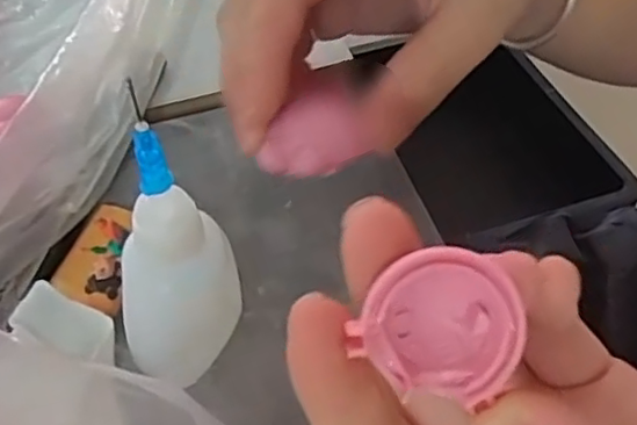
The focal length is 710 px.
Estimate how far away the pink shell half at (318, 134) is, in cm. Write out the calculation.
Endpoints: (259, 146), (369, 146)
Actual size: about 3.0 cm
Size in pixels = 369 - 259 = 110 px
Depth = focal length * actual size / size in pixels = 710 * 3.0 / 110 = 19.4 cm
